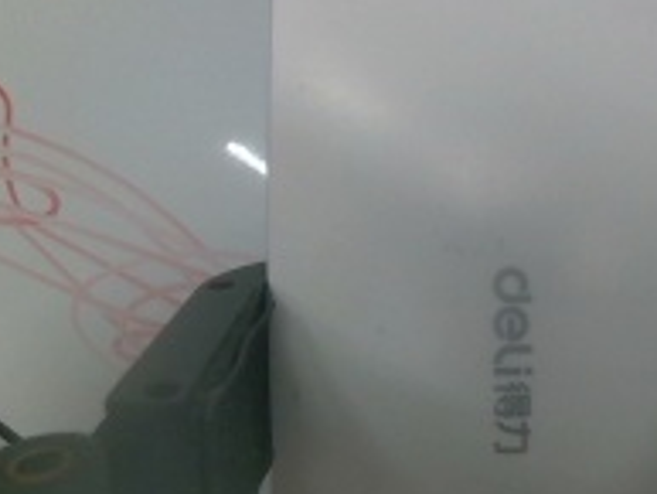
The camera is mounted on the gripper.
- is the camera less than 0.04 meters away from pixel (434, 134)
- nope
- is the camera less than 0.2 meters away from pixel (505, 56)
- yep
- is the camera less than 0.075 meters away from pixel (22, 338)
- nope
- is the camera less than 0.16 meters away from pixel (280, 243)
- yep
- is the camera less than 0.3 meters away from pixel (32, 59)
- yep
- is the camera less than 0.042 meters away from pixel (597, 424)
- nope
